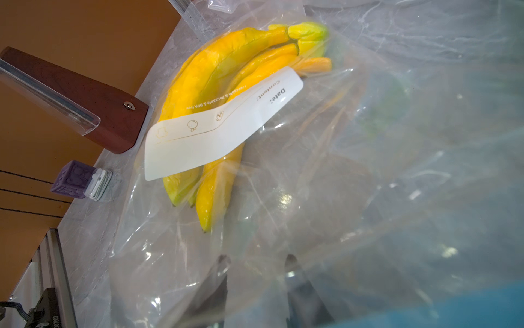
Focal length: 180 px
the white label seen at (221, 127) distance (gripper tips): 0.115 m
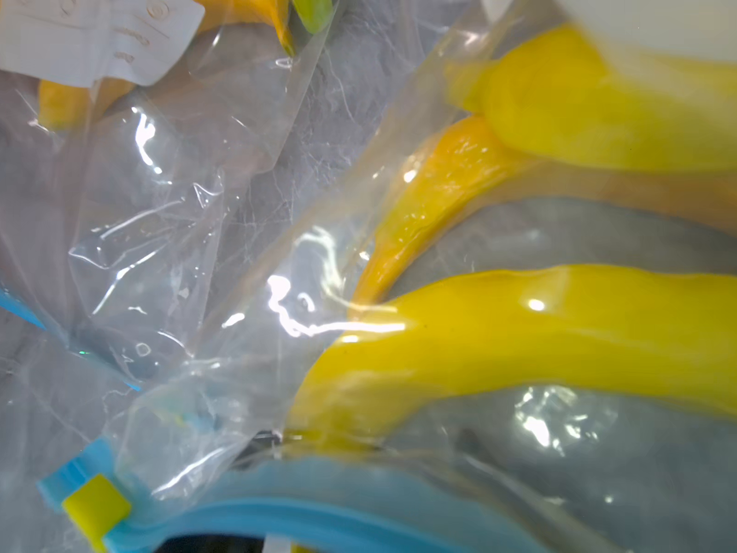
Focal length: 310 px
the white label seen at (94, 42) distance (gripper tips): 0.210 m
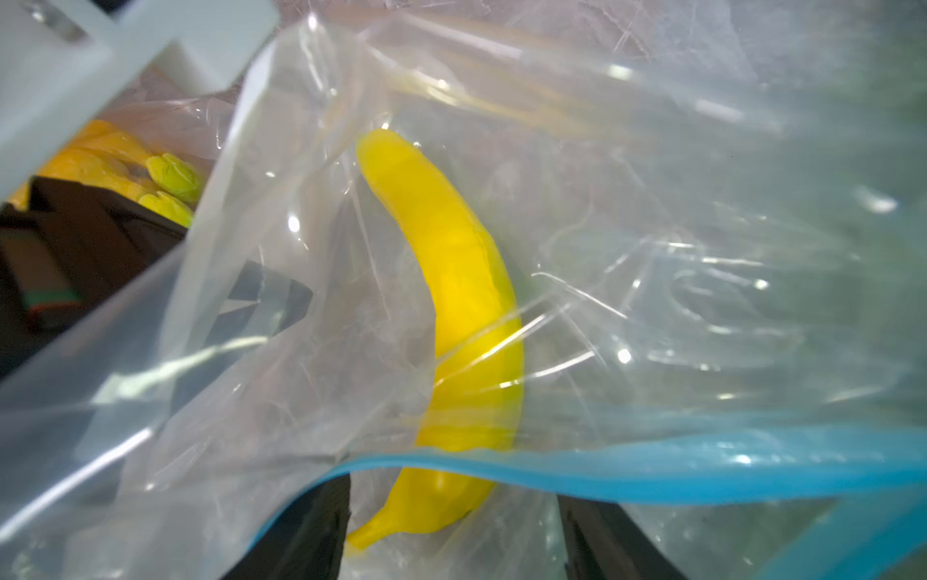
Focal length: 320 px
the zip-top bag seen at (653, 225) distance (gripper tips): 0.125 m
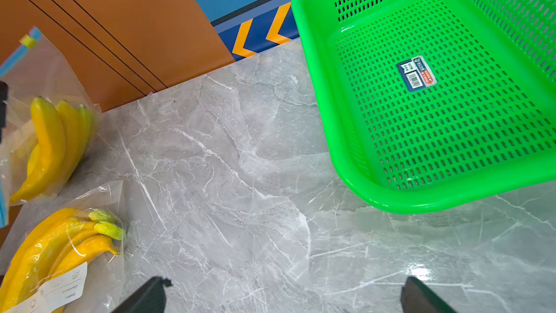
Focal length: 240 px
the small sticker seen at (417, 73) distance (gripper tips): 0.341 m
